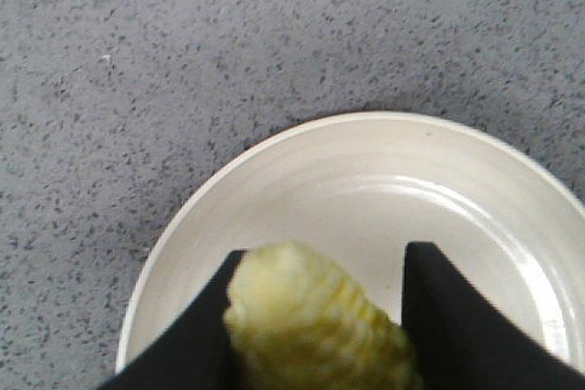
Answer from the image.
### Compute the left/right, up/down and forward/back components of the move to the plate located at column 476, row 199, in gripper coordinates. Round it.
Move the gripper 6 cm to the right, 4 cm down and 12 cm forward.

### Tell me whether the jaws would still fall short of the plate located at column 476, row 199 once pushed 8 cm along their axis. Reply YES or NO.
YES

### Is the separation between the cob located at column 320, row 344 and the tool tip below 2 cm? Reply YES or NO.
NO

